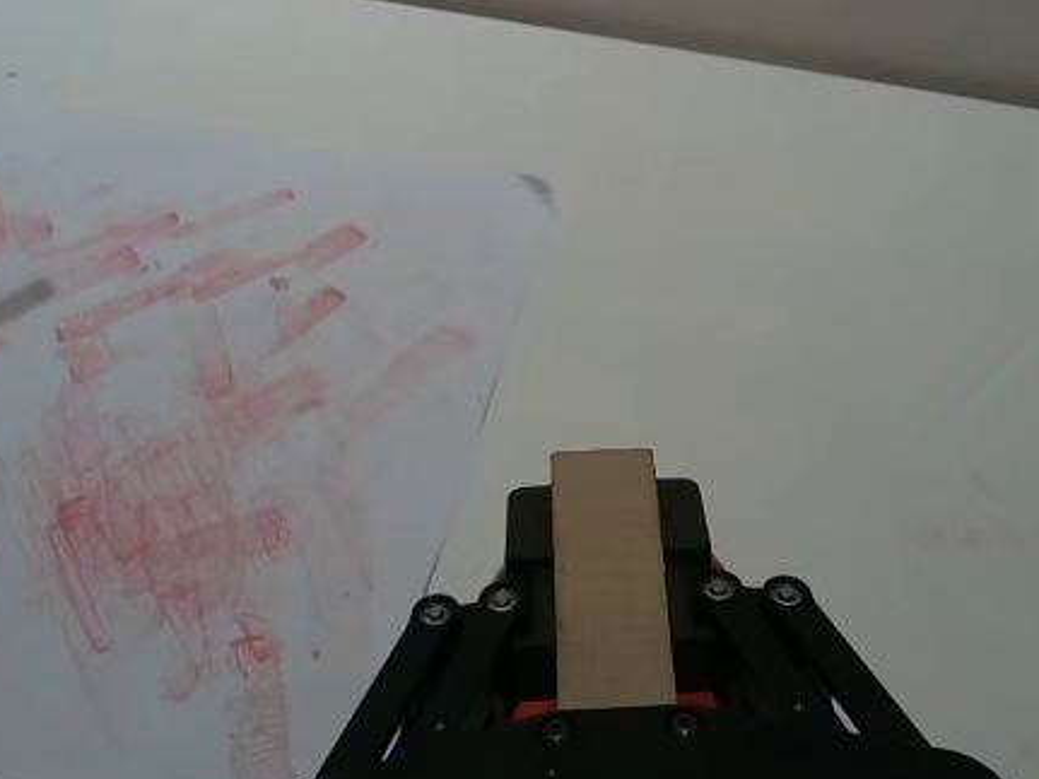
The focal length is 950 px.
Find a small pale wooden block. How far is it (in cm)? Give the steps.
Location: (611, 575)
Opposite edges: (556, 580), (665, 577)
Size in pixels = √((665 - 556)² + (580 - 577)²) = 109 px
Real size ≈ 1.6 cm
Distance from the camera = focal length × real size / size in pixels = 950 × 1.6 / 109 = 13.9 cm
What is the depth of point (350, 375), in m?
0.27
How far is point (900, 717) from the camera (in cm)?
11.8
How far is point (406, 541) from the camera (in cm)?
23.9
